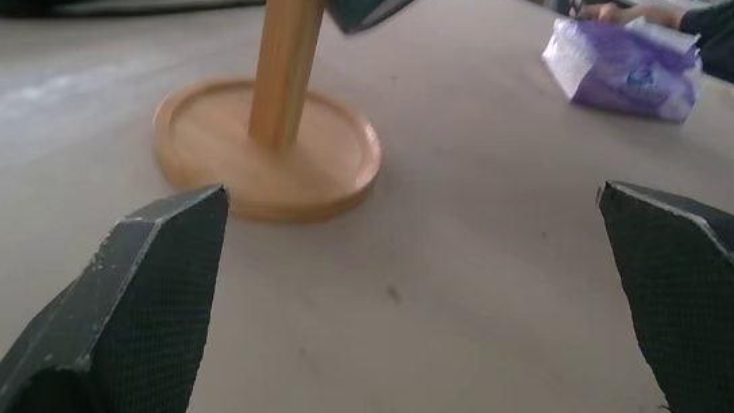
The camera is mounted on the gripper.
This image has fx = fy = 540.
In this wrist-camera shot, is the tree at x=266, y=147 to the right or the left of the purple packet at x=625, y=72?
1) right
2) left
2
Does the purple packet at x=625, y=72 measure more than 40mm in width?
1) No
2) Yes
2
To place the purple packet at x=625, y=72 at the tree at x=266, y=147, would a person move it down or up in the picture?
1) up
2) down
2
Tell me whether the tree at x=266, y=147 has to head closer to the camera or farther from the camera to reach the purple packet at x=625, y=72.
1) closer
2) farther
2
